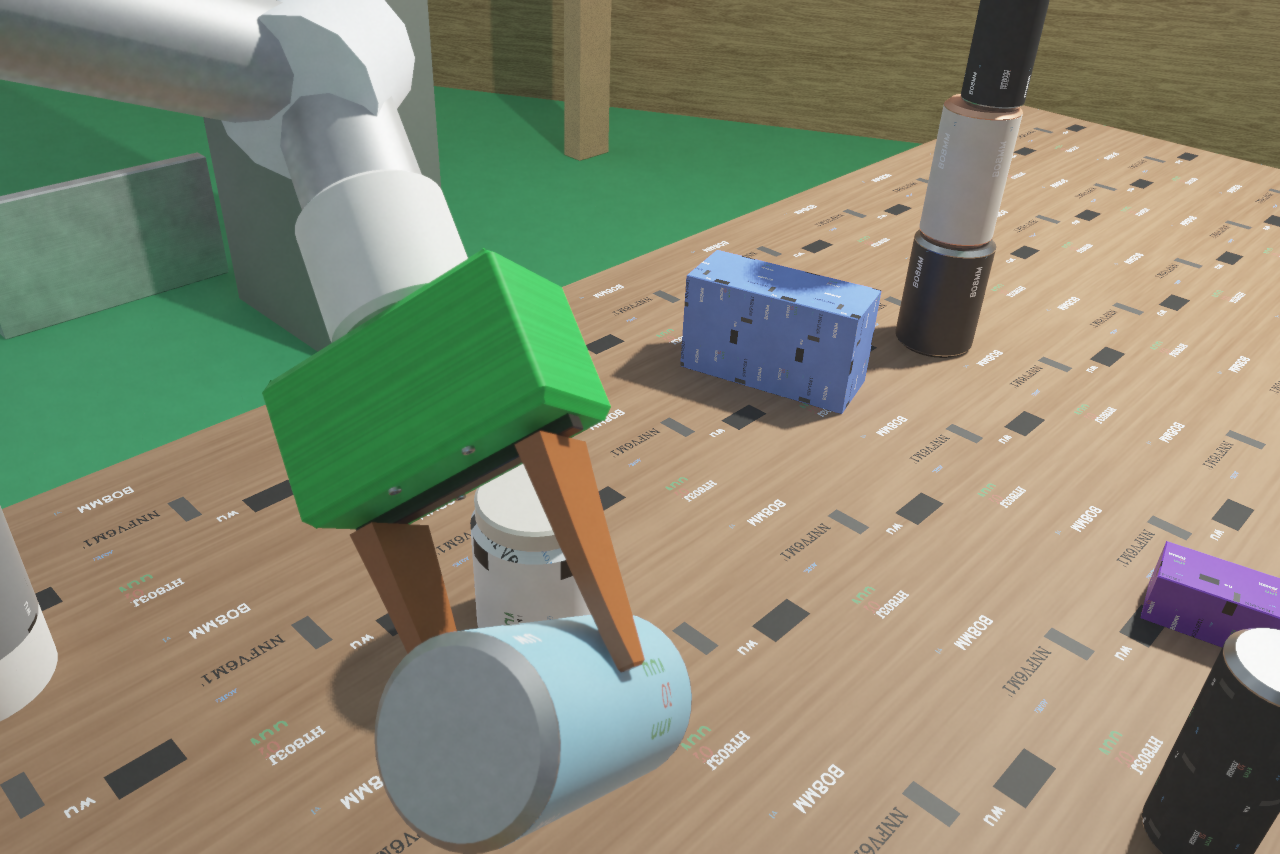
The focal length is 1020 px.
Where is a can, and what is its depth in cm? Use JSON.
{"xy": [968, 174], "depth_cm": 88.4}
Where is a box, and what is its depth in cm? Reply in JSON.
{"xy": [778, 329], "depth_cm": 87.8}
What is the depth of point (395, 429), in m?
0.370
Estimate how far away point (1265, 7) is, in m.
3.147
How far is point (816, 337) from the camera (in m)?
0.864
